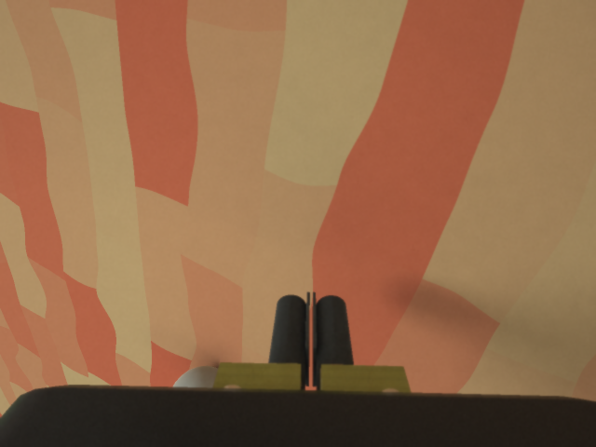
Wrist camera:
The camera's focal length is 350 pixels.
> I want to know how far the spot at (464, 18) is from the camera.
Roughly 100 mm
> I want to know how far the spot at (424, 315) is from the camera.
Roughly 149 mm
> I want to know how far the spot at (12, 324) is from the camera.
Roughly 337 mm
> I want to know how far the spot at (208, 278) is from the camera.
Roughly 194 mm
> I want to know how far the spot at (209, 32) is from the camera.
Roughly 132 mm
> I want to know how far the spot at (432, 201) is from the camera.
Roughly 126 mm
> How far away does the spot at (561, 370) sit from the point where this was shot?
Roughly 135 mm
> Measure the spot at (12, 324) to the spot at (561, 370), straight line.
Roughly 428 mm
